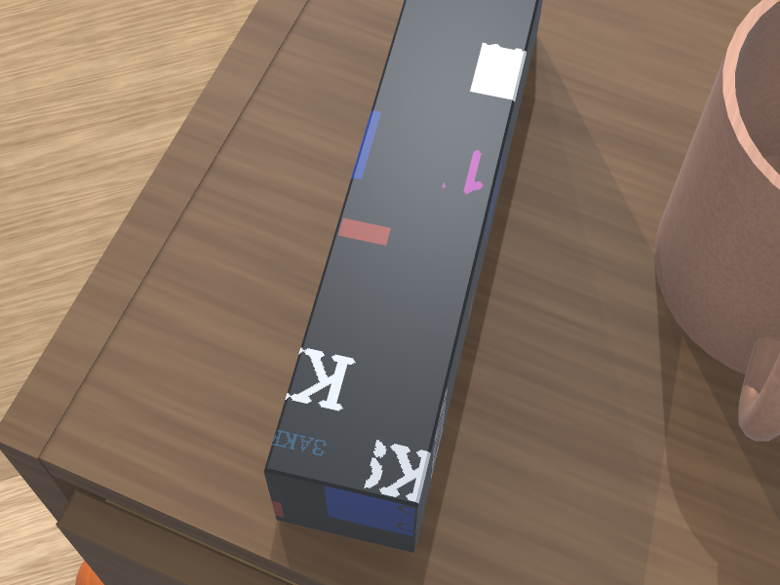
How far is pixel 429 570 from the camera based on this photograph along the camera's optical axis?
348 mm

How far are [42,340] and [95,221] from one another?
0.711 feet

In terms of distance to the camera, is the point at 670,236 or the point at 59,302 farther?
the point at 59,302

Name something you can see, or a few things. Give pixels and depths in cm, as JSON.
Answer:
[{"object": "box", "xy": [403, 274], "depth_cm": 34.0}]

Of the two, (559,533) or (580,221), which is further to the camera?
(580,221)

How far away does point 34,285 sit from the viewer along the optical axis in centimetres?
200.2

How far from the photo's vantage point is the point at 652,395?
37.1cm

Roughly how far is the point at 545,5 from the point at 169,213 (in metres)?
0.15

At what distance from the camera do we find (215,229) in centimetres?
39.5

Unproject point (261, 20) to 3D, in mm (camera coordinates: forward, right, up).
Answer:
(430, -43, 91)

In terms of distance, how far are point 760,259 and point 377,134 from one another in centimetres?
10.9

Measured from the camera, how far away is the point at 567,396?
371mm

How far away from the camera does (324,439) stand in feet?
1.05

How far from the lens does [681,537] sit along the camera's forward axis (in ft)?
1.16

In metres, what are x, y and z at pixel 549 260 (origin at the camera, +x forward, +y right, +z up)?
(0.391, 0.049, 0.010)

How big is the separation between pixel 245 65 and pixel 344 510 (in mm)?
164

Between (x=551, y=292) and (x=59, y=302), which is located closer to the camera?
(x=551, y=292)

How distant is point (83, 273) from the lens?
201.1 centimetres
